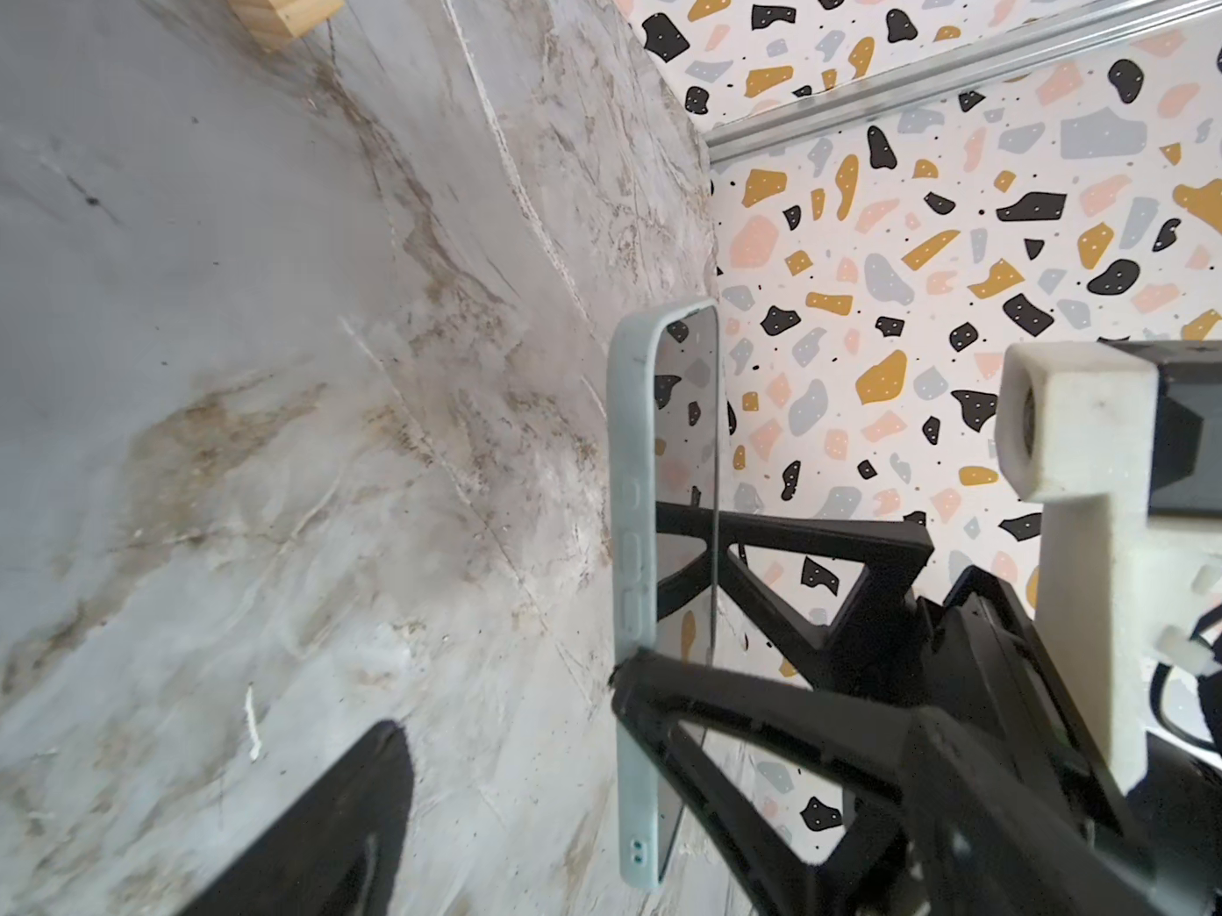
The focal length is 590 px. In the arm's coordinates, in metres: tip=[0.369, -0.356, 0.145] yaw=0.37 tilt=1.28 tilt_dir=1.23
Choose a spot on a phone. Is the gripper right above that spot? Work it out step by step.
Phone: at (662, 358)
Where the gripper would land: (155, 724)
Error right in the picture ≈ 0.014 m
Error up in the picture ≈ 0.071 m
Picture right, in the arm's axes = (cos(yaw), sin(yaw)) = (cos(0.37), sin(0.37)) = (0.932, 0.362)
Picture up, in the arm's axes = (-sin(yaw), cos(yaw)) = (-0.362, 0.932)
Move = error right × picture right + error up × picture up = 0.014 × (0.932, 0.362) + 0.071 × (-0.362, 0.932) = (-0.013, 0.071) m
Goal = tip + move = (0.369, -0.356) + (-0.013, 0.071) = (0.356, -0.285) m
Distance to move = √((-0.013)² + 0.071²) = 0.072 m
Lined up (within 0.02 m)? 0.072 ≥ 0.02, so no
